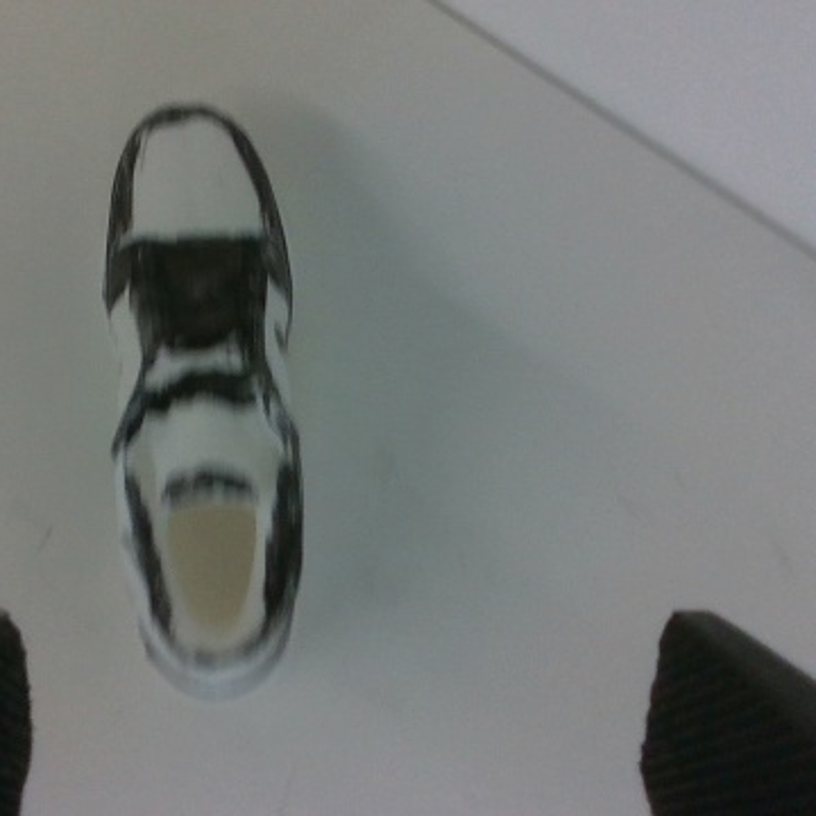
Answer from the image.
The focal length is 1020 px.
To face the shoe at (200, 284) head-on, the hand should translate 1 inch to the left and 0 inches up.
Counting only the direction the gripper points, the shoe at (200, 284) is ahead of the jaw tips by 6 inches.
